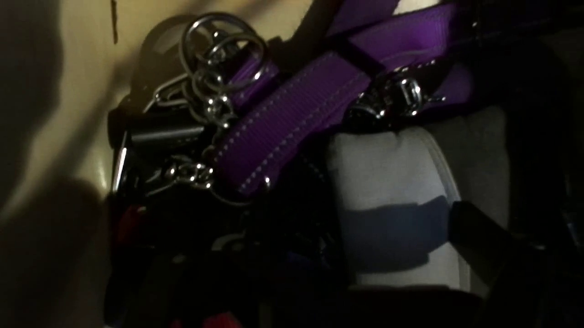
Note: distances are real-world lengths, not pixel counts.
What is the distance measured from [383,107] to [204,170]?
9.4 cm

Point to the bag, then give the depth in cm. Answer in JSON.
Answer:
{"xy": [388, 170], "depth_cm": 14.9}

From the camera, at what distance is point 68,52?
117 millimetres

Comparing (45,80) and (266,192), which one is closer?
(45,80)

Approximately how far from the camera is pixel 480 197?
0.553 feet

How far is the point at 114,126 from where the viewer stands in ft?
0.536

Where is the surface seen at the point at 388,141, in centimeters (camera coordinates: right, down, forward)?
(4.3, -1.1, 15.4)

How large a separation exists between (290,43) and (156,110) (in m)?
0.076

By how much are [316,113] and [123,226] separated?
0.106m

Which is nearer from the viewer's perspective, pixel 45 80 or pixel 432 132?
pixel 45 80

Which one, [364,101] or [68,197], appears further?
[364,101]

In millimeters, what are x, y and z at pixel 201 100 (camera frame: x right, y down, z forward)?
(-41, -29, 148)

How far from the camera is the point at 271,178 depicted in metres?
0.150

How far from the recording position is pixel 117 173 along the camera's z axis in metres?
0.160

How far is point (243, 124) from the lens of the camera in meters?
0.145

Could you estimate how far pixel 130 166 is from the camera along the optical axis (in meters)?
0.159

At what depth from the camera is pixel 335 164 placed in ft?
0.485
